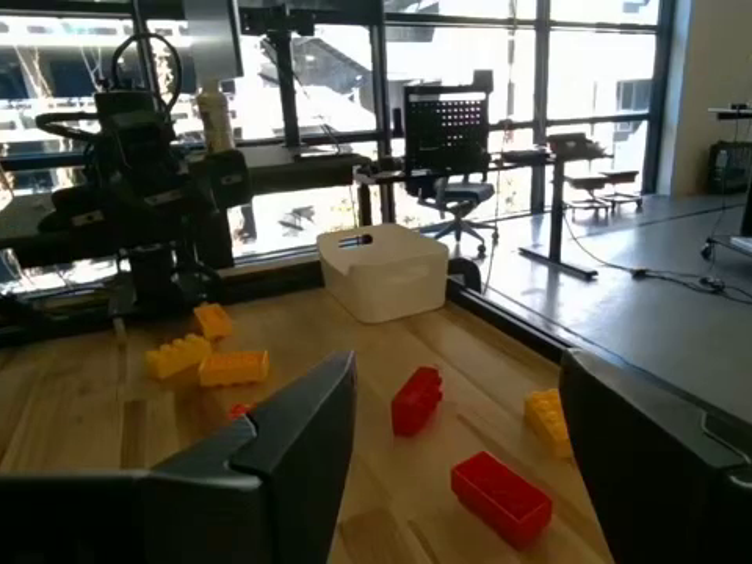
What horizontal-and-vertical displacement aligns the gripper with the red block seen at (492, 491)?
1: left by 0.039 m, up by 0.191 m
2: left by 0.039 m, down by 0.191 m
3: right by 0.039 m, up by 0.191 m
4: right by 0.039 m, down by 0.191 m
Answer: 4
As viewed from the wrist camera, by how much is the yellow block seen at (544, 412) above or below the gripper's line?
1: down by 0.191 m
2: up by 0.191 m
Answer: 1
Does reaching the yellow block seen at (544, 412) mean moving the hand left or right?
1: left
2: right
Answer: 2
By how much should the gripper move forward to bring its tips level with the yellow block seen at (544, 412)?
1: 0.550 m
2: 0.259 m
Answer: 2
would 0.1 m of forward travel leave the gripper short of the red block seen at (492, 491)
1: No
2: Yes
Answer: 2
